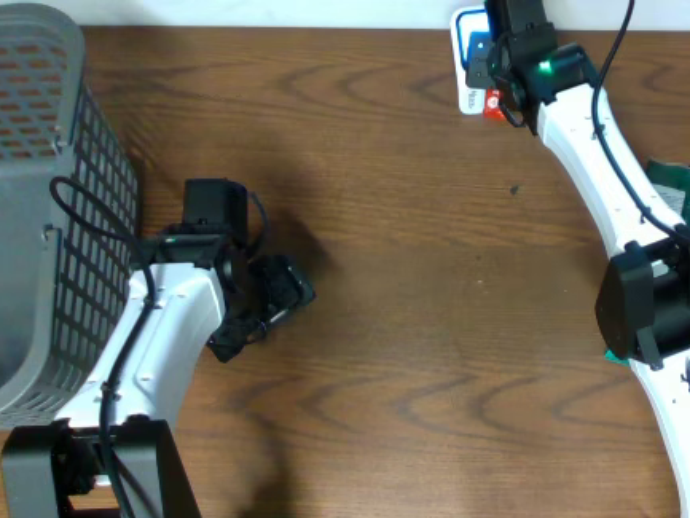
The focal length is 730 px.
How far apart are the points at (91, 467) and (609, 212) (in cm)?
45.1
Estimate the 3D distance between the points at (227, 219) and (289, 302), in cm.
12.8
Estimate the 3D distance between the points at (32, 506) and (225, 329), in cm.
36.3
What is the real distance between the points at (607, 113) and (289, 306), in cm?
38.2
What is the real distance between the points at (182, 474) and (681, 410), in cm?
43.5
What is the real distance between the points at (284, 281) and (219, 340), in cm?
9.3
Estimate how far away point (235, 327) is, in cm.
77.7
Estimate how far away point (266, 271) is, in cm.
78.8
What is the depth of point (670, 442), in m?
0.697
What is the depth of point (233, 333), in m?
0.776
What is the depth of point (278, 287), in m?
0.783
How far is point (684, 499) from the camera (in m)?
0.712
